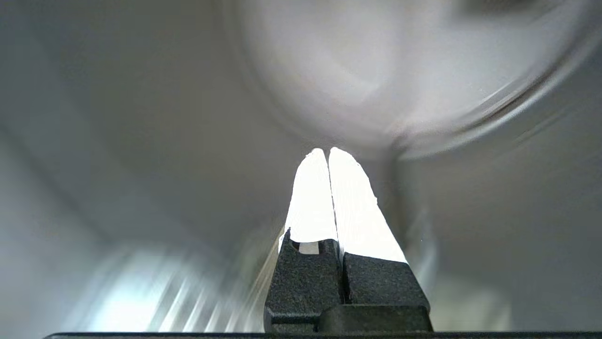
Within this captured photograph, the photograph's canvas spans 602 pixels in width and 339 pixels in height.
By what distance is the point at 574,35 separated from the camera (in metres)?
0.529

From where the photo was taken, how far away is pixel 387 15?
585 mm

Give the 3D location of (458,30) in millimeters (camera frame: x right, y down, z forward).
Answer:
(298, -263, 572)

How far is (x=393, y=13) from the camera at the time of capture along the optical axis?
58.2 cm

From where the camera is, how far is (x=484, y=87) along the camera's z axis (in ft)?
2.007

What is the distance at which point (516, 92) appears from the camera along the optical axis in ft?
1.971

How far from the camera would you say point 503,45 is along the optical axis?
1.860 ft

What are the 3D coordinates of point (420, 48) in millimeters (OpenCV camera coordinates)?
(236, -241, 601)

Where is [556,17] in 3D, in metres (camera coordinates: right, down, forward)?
(0.445, -0.266, 0.526)

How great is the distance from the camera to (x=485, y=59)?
0.586 metres

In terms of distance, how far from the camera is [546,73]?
568 millimetres

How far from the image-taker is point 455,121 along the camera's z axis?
2.142 feet
